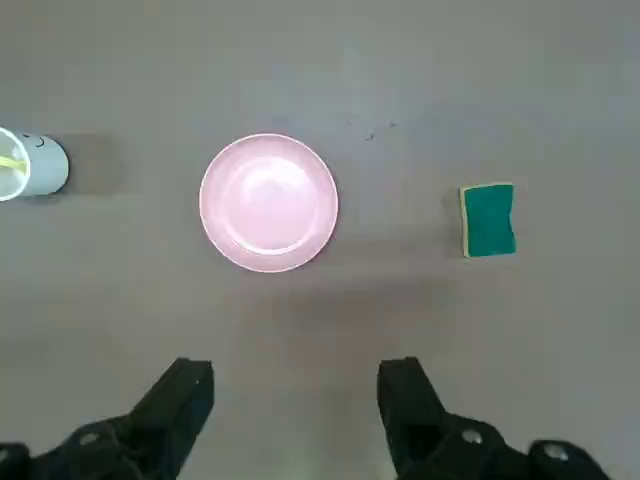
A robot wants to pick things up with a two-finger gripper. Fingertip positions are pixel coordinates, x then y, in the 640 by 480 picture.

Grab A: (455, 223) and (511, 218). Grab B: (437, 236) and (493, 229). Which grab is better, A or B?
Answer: A

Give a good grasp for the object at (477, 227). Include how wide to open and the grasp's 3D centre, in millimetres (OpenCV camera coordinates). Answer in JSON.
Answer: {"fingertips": [[455, 222], [512, 217]], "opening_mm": 84, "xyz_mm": [236, -36, 567]}

